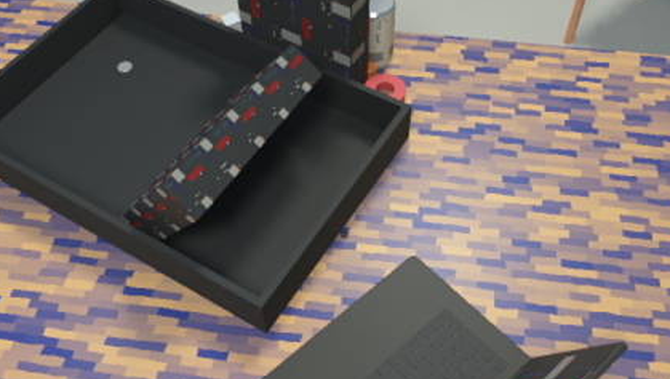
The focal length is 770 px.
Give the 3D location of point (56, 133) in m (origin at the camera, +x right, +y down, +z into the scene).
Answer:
(-0.449, -0.090, 1.249)

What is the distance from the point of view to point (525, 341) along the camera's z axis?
102.4cm

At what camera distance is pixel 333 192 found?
1169 mm

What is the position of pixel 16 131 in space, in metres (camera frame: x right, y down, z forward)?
(-0.514, -0.093, 1.252)

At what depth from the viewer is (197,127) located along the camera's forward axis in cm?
125.1

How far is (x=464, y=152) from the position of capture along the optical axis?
1214 millimetres

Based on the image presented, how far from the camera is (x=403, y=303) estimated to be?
104.8 cm

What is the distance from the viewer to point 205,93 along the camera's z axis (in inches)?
50.97

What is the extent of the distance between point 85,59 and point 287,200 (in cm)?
47.3

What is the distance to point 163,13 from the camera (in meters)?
1.34

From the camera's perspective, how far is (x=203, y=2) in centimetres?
262.7

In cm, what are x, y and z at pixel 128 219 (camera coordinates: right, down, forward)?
(-29.1, 4.3, 109.2)

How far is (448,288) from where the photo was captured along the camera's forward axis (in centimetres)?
105.9
